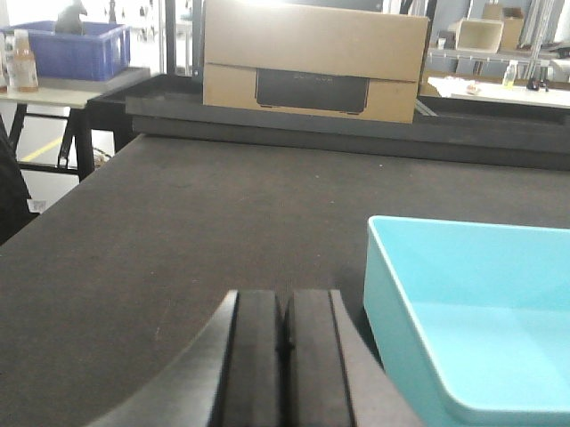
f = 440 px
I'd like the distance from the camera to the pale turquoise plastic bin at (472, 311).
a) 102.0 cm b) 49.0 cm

b)

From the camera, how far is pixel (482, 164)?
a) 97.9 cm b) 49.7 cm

a)

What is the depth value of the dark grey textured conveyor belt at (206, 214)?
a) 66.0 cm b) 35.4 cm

a)

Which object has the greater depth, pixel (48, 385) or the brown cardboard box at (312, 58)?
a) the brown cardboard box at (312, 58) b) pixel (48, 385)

a)

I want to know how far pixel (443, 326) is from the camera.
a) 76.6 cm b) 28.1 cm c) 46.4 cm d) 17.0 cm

c)

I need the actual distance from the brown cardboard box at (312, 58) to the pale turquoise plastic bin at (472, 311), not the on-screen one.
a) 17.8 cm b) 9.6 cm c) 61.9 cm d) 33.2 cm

c)

